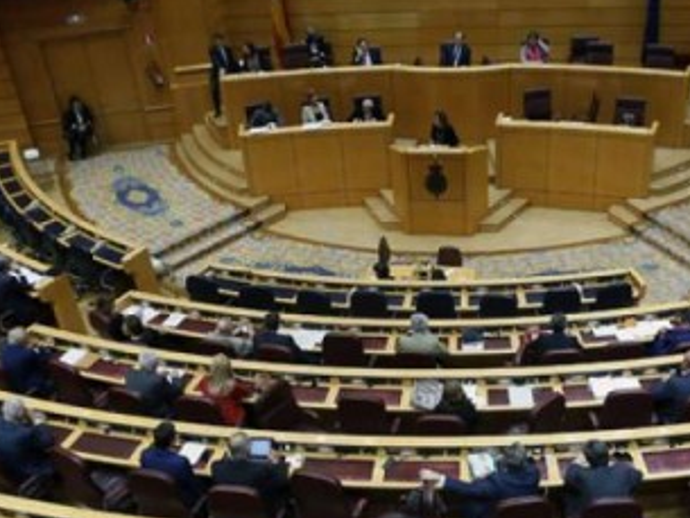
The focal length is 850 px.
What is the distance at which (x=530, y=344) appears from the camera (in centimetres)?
877

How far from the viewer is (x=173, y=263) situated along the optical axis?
14.0 meters

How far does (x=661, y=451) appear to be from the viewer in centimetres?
701

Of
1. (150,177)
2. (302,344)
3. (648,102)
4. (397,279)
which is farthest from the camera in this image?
(150,177)

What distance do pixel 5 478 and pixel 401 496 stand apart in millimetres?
3408

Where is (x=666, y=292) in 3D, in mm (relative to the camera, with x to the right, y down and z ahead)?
(4658, 494, 11832)

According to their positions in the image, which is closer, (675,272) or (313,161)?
(675,272)

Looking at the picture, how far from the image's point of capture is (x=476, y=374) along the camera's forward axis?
8.28m

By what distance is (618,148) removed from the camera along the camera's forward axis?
13.6 metres

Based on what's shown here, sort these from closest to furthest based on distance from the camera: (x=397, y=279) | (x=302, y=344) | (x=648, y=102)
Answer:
1. (x=302, y=344)
2. (x=397, y=279)
3. (x=648, y=102)

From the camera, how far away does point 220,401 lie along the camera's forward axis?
321 inches

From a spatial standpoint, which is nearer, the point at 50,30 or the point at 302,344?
the point at 302,344

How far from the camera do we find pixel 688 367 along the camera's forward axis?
7.76 metres

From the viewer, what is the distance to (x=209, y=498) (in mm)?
6845

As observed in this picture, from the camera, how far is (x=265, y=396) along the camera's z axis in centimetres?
808

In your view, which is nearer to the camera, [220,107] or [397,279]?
[397,279]

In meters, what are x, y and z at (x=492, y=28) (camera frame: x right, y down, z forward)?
(3.06, -4.78, 17.22)

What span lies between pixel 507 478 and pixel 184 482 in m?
2.67

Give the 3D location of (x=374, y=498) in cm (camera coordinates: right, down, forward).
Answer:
(27, 205, 729)

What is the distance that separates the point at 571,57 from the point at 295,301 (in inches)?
321

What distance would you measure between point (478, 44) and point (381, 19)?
209cm

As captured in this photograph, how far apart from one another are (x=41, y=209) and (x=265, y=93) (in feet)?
14.0

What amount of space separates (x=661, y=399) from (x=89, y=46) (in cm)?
1376
